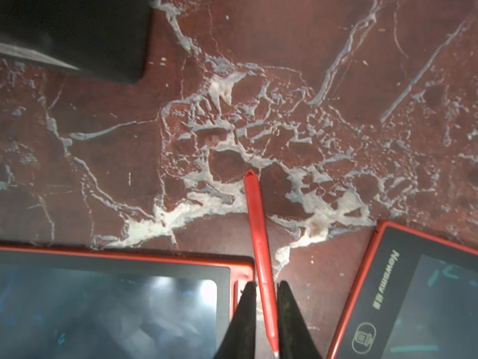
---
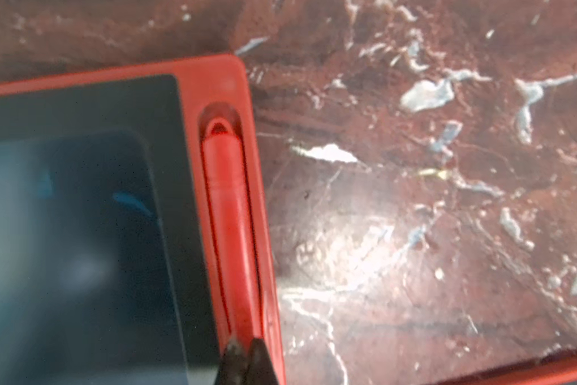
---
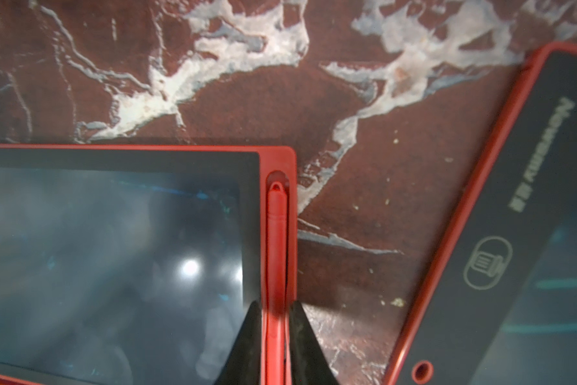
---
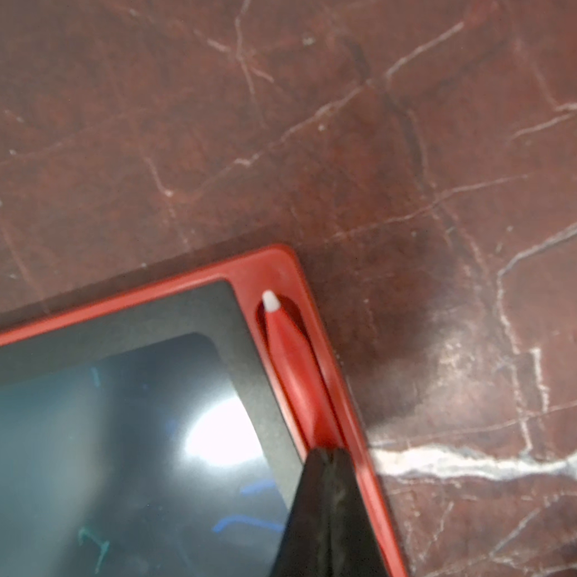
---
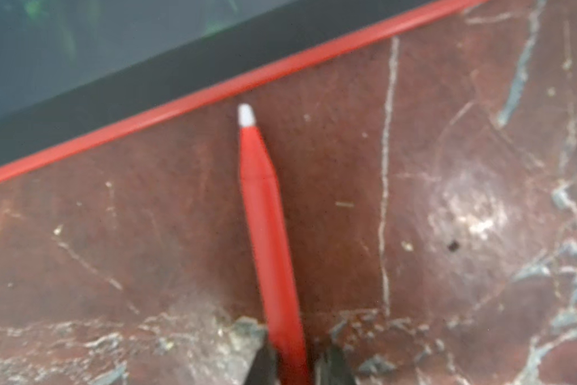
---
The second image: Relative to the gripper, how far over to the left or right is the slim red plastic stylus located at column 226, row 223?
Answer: 4 millimeters to the left
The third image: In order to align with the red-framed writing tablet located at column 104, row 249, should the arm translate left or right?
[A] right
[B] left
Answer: [B]
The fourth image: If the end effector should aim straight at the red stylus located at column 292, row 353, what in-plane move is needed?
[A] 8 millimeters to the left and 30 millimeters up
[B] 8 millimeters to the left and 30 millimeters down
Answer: [A]
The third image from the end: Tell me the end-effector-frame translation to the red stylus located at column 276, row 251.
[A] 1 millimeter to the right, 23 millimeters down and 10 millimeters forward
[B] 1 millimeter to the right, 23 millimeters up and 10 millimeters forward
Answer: [B]
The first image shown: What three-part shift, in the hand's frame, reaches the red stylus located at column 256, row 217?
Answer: 7 millimeters to the left, 9 millimeters up and 41 millimeters forward
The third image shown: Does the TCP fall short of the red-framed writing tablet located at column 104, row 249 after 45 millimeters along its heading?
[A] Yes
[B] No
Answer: [B]
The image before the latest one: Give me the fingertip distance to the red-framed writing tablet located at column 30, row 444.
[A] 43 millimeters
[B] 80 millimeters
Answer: [B]
